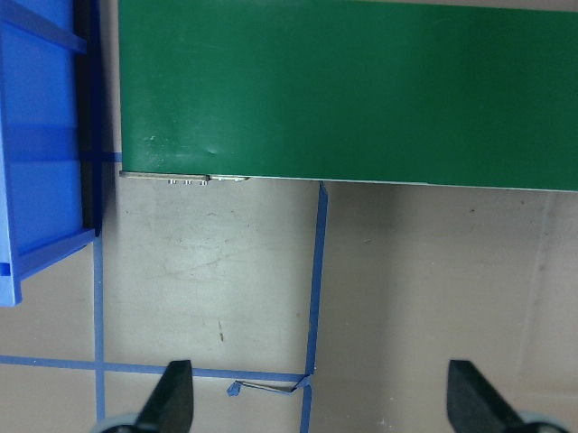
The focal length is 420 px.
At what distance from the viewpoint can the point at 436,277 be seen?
46.2 centimetres

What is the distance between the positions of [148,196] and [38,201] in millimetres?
108

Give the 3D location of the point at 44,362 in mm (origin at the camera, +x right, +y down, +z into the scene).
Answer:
(-282, 165, 477)

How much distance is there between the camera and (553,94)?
0.36 m

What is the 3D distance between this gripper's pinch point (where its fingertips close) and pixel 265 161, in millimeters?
239

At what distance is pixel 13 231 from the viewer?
1.034 ft

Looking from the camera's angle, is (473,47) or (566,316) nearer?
(473,47)

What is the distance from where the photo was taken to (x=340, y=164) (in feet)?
1.22

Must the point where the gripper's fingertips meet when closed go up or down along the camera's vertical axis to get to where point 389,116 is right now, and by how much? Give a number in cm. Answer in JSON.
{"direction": "up", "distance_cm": 14.6}

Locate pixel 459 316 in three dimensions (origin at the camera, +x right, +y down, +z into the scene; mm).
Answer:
(188, 110, 469)

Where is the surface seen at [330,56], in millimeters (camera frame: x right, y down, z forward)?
(34, -138, 358)

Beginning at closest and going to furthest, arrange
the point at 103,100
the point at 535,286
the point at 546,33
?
the point at 546,33, the point at 103,100, the point at 535,286

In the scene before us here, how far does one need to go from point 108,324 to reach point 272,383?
0.20 m

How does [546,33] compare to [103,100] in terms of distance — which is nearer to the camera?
[546,33]

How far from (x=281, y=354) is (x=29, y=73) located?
0.37 metres

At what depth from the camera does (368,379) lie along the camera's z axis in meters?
0.48

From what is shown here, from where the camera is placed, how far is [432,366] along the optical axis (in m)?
0.48

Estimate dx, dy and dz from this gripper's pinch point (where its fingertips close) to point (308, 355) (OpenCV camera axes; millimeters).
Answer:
(7, 99, 316)

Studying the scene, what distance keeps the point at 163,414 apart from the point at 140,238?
0.37 metres

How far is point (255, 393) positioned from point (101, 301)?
0.20 m

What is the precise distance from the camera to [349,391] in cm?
48.4

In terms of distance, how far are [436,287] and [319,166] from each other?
0.20 metres

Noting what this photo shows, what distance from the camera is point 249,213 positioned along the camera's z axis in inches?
17.66

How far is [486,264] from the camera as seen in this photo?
459 millimetres

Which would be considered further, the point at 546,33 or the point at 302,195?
the point at 302,195

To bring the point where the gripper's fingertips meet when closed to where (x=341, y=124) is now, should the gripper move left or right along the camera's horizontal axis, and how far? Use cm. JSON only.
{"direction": "right", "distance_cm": 3.2}

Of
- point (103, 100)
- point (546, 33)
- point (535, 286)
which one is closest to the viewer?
point (546, 33)
